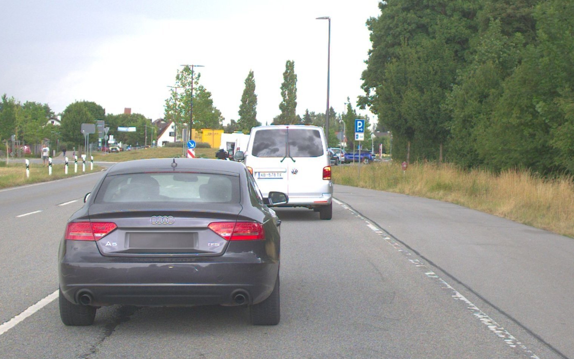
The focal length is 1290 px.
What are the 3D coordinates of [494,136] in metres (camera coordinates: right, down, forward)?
(7.97, -1.66, 49.57)

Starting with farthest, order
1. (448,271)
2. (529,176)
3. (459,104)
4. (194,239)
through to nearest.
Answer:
1. (459,104)
2. (529,176)
3. (448,271)
4. (194,239)

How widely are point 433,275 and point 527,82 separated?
34417 millimetres

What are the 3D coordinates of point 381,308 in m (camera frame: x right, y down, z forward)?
(0.89, 1.21, 12.21)

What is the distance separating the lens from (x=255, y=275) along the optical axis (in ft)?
32.1

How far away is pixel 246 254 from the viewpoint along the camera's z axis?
9801mm

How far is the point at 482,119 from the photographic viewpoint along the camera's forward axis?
180ft

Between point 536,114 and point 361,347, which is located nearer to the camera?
point 361,347

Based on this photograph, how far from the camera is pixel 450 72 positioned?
210 feet

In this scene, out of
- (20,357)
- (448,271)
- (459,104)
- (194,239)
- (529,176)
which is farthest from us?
(459,104)

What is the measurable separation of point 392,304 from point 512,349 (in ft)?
9.13

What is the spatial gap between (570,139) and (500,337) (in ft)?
104

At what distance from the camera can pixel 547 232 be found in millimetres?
25213

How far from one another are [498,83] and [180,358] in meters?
47.0

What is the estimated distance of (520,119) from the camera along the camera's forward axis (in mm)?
44536

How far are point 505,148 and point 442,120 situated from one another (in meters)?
18.1

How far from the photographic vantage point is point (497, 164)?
48.0 m

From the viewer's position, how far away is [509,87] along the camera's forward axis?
2179 inches

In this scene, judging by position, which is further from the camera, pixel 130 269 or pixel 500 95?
pixel 500 95

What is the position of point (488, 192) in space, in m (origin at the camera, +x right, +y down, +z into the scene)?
(6.34, 0.42, 40.49)

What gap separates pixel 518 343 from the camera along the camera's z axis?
10065 mm

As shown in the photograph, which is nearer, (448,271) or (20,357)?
(20,357)

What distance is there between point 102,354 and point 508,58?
162 ft
